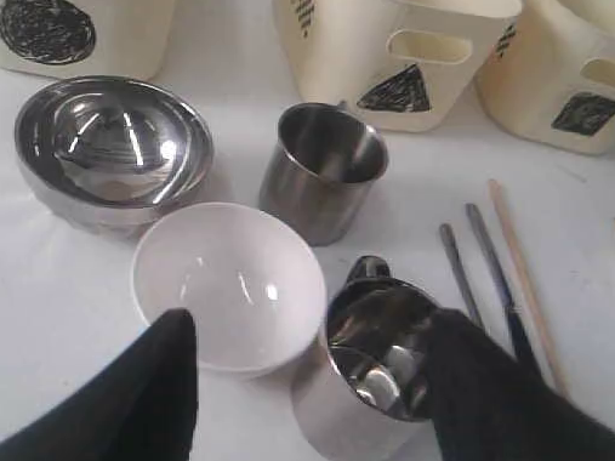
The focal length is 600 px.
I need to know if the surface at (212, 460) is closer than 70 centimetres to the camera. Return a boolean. true
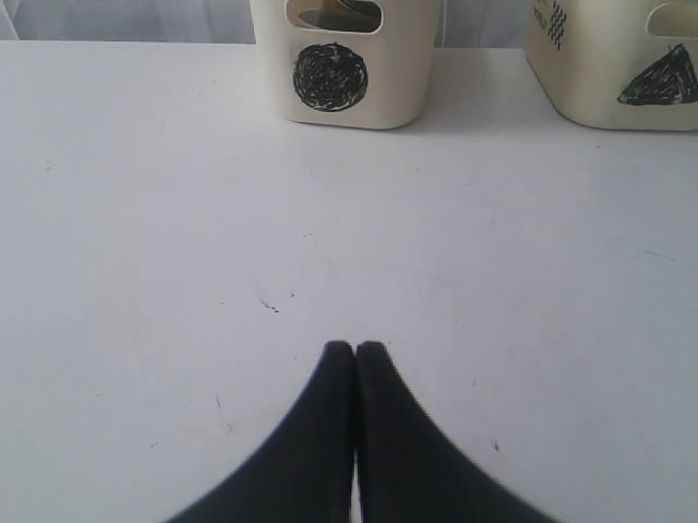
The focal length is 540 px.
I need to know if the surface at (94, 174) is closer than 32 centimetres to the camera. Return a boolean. false
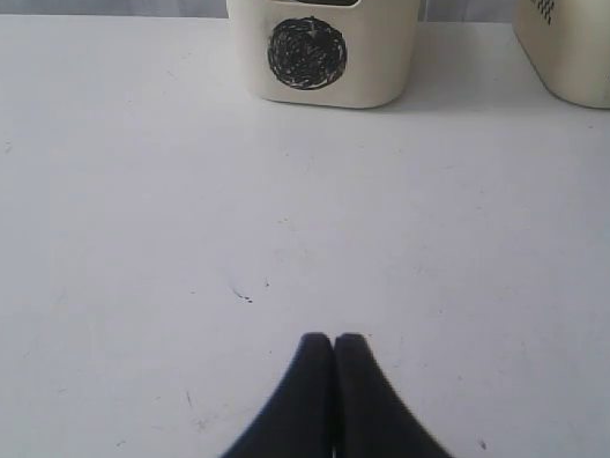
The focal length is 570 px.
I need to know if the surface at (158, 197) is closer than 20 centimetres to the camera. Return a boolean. false
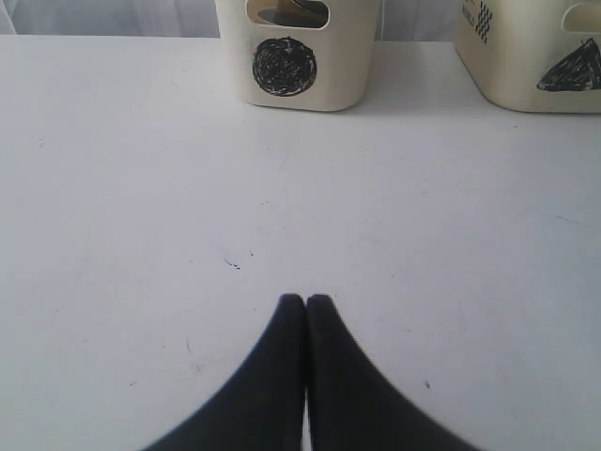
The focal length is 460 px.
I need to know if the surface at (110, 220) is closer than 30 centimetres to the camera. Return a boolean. false
